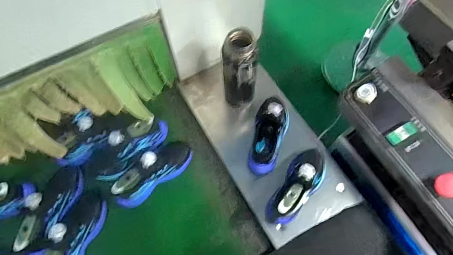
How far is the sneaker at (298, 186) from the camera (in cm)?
66.1
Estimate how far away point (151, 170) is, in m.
0.663
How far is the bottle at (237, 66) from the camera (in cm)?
71.6
